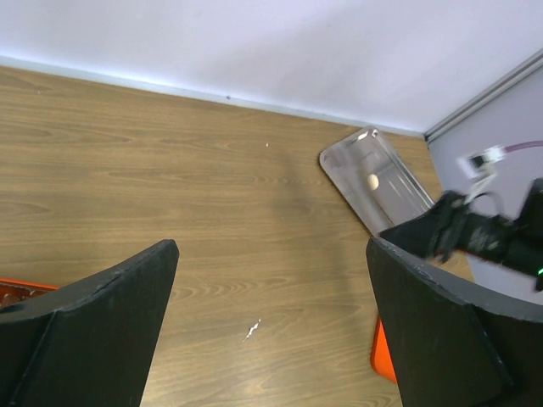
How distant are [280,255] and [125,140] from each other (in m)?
0.350

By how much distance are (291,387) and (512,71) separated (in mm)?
882

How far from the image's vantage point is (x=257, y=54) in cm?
64.2

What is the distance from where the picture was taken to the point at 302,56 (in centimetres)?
66.2

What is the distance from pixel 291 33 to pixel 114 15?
29.9 cm

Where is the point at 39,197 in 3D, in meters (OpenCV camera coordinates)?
(-0.355, -0.014, 0.495)

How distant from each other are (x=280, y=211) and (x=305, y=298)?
0.175 m

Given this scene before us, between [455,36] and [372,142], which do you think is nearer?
[455,36]

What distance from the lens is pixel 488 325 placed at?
6.5cm

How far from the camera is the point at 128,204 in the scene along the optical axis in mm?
546

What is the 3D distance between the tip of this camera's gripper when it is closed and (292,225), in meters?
0.520

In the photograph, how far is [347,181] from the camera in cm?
77.7

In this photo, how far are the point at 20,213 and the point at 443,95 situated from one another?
95.0cm

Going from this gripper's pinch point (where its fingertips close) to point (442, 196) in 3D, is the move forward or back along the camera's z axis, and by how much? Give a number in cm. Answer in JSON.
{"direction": "forward", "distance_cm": 27.4}

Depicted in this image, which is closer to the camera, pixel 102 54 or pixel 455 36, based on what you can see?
pixel 102 54

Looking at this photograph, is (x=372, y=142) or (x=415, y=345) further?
(x=372, y=142)

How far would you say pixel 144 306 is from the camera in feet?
0.375

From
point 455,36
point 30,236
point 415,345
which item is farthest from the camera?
point 455,36

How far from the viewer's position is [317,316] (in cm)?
61.2

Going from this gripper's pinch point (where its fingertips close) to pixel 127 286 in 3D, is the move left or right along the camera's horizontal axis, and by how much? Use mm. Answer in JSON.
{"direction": "left", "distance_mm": 43}

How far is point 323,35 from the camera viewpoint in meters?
0.622

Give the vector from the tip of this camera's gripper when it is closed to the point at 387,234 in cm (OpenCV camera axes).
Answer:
(16.4, 2.3, 32.5)

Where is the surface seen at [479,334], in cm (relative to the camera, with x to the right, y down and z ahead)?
(4.2, 2.6, 6.7)

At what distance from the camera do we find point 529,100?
0.791 m

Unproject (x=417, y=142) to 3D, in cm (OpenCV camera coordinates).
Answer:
(42.7, -18.8, 98.2)

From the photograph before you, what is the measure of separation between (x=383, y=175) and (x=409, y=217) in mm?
123

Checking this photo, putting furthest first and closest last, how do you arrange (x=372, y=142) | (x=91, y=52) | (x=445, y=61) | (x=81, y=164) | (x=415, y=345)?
(x=372, y=142) > (x=445, y=61) > (x=91, y=52) > (x=81, y=164) > (x=415, y=345)
